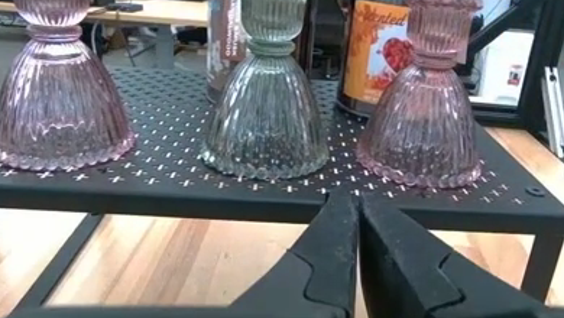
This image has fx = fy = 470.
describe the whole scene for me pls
A black perforated metal shelf stands on a light wood surface, with a row of ribbed, flared glass pieces on top and a couple of labelled containers behind them. The dark gripper fingers point at the shelf's front edge from below, and there's a workspace in the background.
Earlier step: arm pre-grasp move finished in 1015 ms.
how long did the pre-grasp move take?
1015 ms
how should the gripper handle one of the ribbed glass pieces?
Grip it gently around the narrow waist and lift slowly, since it's glass and could chip or knock its neighbours.
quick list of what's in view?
Ribbed glass holders, labelled containers behind them, a black perforated shelf, a wood surface and the gripper fingers.
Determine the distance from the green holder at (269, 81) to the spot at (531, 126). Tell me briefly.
62.7 centimetres or so.
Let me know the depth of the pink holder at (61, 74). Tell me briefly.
Depth: 22.6 centimetres.
